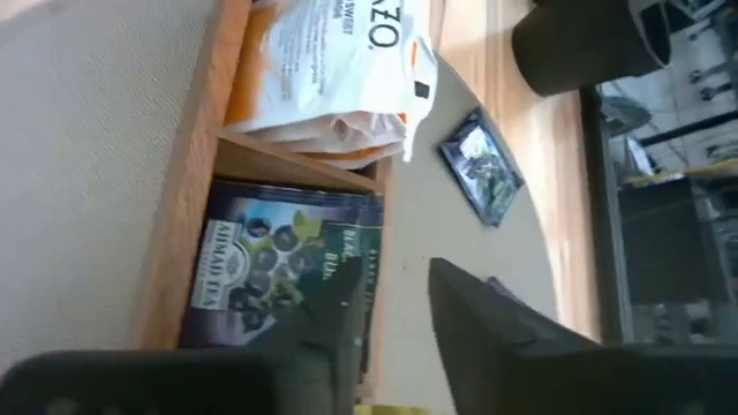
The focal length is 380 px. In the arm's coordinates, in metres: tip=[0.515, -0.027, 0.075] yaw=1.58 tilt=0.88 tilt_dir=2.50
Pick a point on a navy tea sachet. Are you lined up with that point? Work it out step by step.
Navy tea sachet: at (288, 277)
Spot straight below the gripper: (283, 293)
Offset right in the picture ≈ -0.014 m
Offset up in the picture ≈ 0.003 m
Picture right, in the arm's axes = (cos(yaw), sin(yaw)) = (cos(1.58), sin(1.58)) = (-0.009, 1.000)
Picture up, in the arm's axes = (-sin(yaw), cos(yaw)) = (-1.000, -0.009)
Move = offset right × picture right + offset up × picture up = -0.014 × (-0.009, 1.000) + 0.003 × (-1.000, -0.009) = (-0.003, -0.014) m
Goal = tip + move = (0.515, -0.027) + (-0.003, -0.014) = (0.512, -0.041) m
Length of the move = √((-0.003)² + (-0.014)²) = 0.014 m
Lined up (within 0.02 m)? 0.014 < 0.02, so yes
